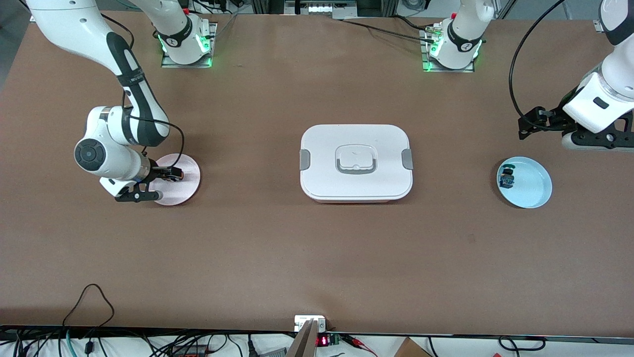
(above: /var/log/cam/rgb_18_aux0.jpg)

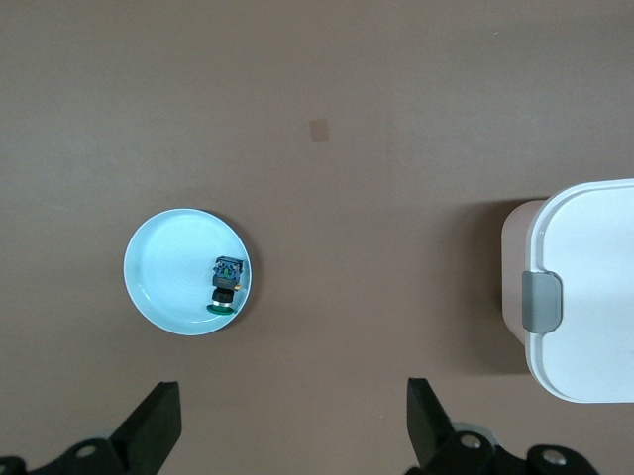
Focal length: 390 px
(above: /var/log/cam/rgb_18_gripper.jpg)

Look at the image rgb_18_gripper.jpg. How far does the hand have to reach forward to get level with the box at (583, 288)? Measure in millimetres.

Roughly 221 millimeters.

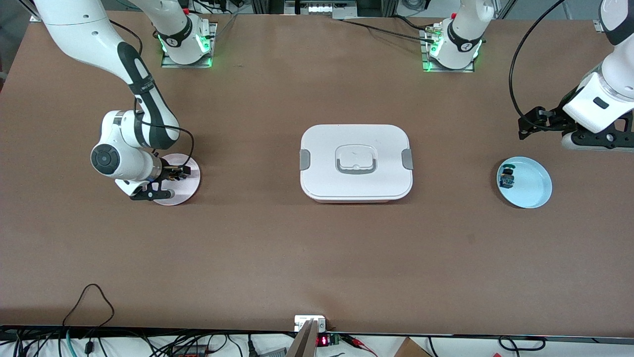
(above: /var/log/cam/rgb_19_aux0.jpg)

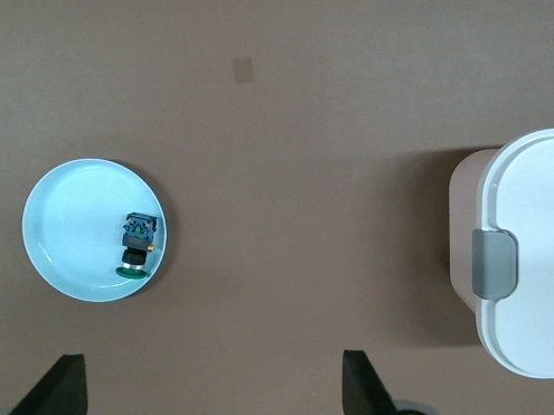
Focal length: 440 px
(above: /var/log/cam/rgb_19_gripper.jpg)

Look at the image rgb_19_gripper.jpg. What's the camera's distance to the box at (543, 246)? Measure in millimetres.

Its depth is about 384 millimeters.

